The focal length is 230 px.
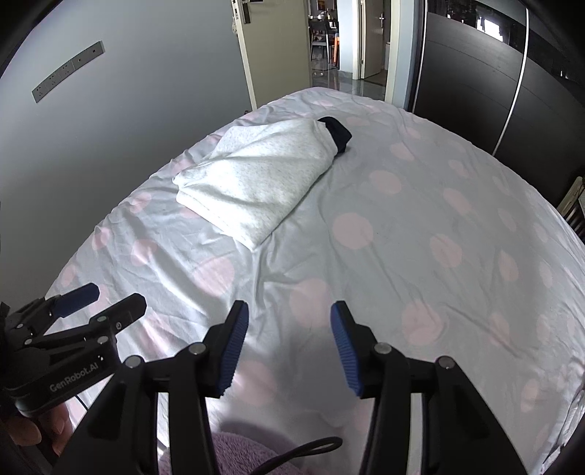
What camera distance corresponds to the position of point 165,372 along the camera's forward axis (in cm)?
6.1

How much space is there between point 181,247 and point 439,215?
0.52 metres

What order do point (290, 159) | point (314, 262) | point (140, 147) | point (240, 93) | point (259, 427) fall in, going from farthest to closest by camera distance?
point (240, 93) > point (140, 147) > point (290, 159) > point (314, 262) > point (259, 427)

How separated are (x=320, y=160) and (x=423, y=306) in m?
0.34

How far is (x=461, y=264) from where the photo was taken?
318 millimetres

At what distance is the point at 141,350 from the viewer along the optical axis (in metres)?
0.30

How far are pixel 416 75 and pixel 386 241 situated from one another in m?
1.60

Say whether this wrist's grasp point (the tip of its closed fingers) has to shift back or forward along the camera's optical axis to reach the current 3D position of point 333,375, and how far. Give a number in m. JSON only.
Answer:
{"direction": "forward", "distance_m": 0.131}

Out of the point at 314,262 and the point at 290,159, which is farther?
the point at 290,159

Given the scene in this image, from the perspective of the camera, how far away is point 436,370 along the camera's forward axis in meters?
0.06

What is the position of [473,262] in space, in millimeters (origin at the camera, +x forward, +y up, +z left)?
(316, -30, -341)

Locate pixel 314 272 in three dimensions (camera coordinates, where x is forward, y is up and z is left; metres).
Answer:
(0.346, -0.039, -0.038)

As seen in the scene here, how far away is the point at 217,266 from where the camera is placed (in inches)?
14.96

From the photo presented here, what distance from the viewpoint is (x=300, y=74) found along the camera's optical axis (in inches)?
56.99

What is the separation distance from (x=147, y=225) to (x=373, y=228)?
0.49m

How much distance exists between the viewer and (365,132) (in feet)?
1.81

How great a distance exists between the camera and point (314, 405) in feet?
0.79

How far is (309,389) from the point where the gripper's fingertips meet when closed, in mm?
199

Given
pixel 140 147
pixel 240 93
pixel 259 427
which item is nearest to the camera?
pixel 259 427

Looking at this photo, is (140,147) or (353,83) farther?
(353,83)

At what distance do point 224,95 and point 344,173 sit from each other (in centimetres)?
118.3

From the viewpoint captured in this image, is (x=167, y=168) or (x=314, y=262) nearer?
(x=314, y=262)

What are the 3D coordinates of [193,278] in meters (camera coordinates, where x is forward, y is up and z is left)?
(0.371, -0.055, 0.171)

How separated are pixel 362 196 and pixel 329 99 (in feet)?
1.79

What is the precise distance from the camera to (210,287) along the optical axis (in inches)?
14.18

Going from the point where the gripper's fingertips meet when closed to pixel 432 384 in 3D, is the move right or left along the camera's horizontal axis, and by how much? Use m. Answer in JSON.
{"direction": "right", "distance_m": 0.051}

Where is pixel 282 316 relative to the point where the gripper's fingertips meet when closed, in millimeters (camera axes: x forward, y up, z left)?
(188, -65, 12)
